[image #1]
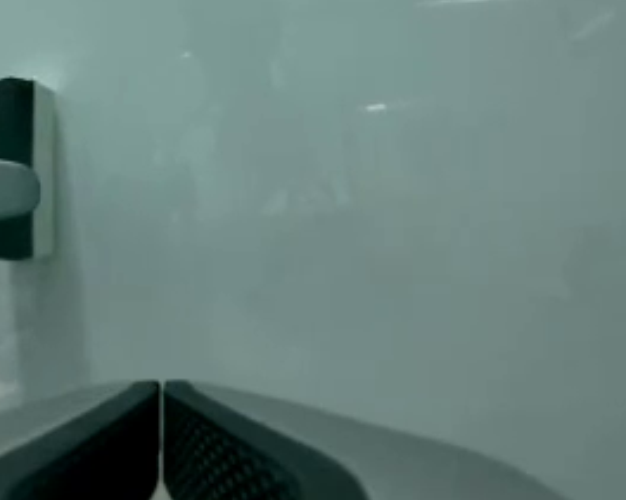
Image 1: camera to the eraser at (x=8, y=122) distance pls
13 cm
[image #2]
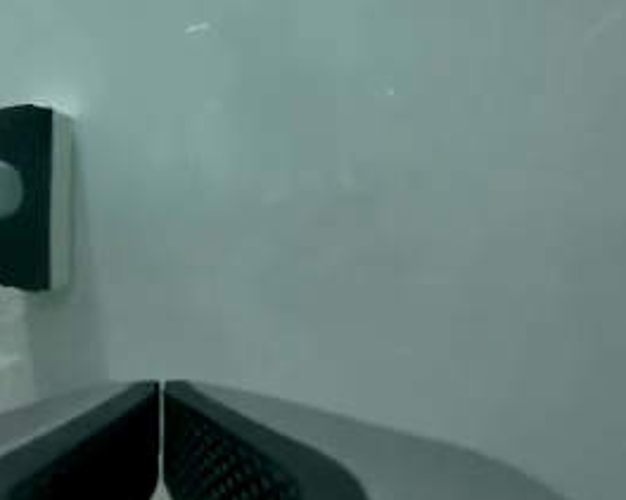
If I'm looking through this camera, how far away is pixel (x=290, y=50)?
16 cm
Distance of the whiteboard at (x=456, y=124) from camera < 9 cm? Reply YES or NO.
NO
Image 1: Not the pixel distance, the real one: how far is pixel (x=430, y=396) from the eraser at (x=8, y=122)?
25 cm
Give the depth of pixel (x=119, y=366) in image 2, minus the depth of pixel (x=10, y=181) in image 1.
7 cm
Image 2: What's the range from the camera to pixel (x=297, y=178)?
17 cm
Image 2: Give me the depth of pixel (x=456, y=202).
17 cm
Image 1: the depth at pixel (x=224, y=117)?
16 cm
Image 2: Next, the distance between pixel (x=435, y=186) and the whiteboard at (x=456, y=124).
3 cm
